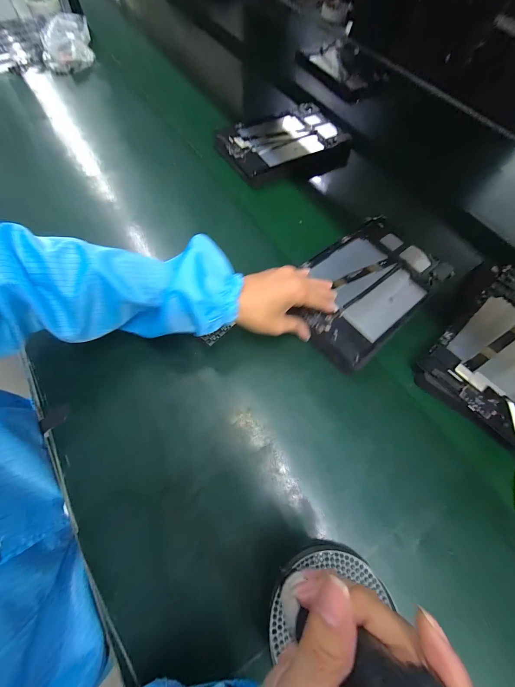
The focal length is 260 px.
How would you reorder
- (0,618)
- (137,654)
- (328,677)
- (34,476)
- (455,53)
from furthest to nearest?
(455,53)
(34,476)
(137,654)
(0,618)
(328,677)

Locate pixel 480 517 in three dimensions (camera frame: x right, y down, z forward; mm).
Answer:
(230, 179, 270)

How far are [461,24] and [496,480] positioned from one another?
3.501 feet

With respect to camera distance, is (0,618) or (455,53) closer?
(0,618)

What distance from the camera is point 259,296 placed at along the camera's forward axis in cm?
28.0

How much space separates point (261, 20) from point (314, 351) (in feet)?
3.946

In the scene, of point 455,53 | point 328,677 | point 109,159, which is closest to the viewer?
point 328,677

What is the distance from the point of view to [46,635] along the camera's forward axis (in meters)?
0.212

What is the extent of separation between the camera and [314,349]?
1.097ft

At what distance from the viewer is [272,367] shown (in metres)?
0.338

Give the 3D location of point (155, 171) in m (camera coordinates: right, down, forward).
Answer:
(-0.333, -0.558, 0.857)

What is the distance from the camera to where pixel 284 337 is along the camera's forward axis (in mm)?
344

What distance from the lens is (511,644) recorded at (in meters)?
0.207

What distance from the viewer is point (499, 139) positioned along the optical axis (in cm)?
58.1

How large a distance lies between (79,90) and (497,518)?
1.115m

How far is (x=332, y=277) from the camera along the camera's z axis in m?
0.365

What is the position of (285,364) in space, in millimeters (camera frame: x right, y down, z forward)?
(35, 26, 338)

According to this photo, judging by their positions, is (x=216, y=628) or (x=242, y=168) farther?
(x=242, y=168)

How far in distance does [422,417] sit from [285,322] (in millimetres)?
203

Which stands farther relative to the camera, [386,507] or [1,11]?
[1,11]

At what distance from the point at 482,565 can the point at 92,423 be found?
420 mm

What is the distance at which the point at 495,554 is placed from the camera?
25.2 cm

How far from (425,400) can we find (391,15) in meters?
1.028
